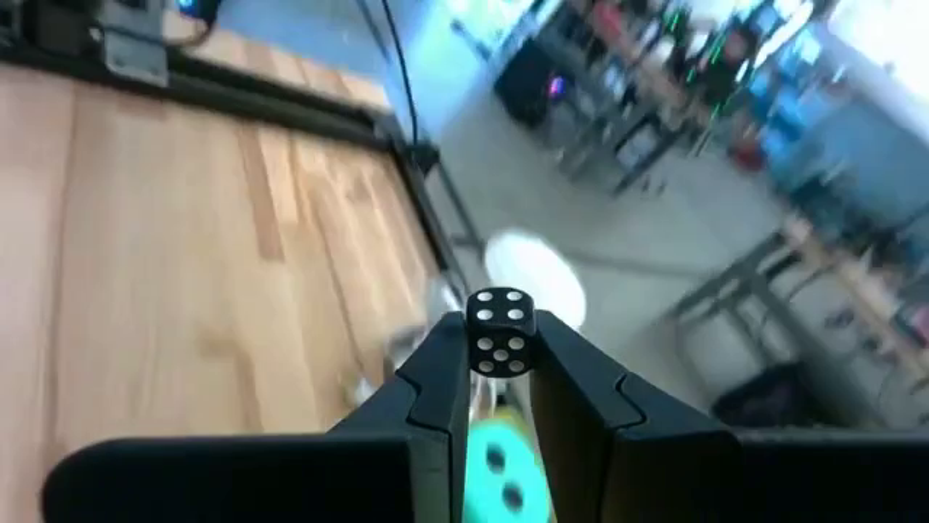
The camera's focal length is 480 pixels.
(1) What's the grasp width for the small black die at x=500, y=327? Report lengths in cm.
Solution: In reality, the small black die at x=500, y=327 is 1.3 cm wide.
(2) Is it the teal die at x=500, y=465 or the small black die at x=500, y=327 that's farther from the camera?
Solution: Of the teal die at x=500, y=465 and the small black die at x=500, y=327, the more distant from the viewpoint is the teal die.
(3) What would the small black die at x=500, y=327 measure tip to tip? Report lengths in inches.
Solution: Measured end to end, the small black die at x=500, y=327 is approximately 0.7 in.
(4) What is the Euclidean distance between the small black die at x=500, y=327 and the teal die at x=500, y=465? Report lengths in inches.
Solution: The vector from the small black die at x=500, y=327 to the teal die at x=500, y=465 has a length of 11.1 in.
